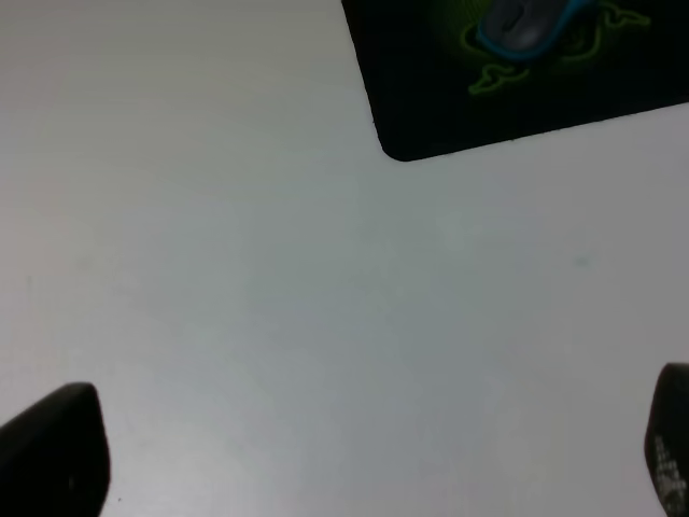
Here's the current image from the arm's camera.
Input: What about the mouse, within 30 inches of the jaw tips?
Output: Yes
